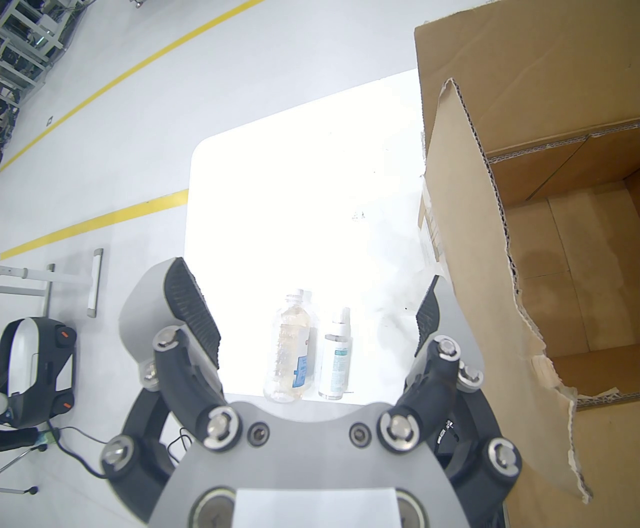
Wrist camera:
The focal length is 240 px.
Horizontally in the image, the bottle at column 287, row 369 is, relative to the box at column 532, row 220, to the left.
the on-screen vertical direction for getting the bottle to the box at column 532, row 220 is up
